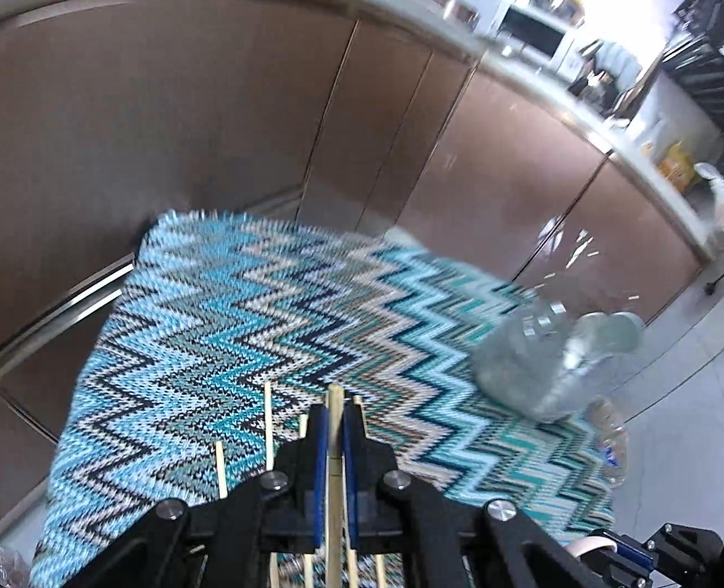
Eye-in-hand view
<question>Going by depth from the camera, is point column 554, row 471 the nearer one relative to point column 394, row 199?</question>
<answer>Yes.</answer>
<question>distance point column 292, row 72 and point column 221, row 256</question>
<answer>0.252 meters.</answer>
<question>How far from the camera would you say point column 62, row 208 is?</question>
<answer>0.213 meters.</answer>
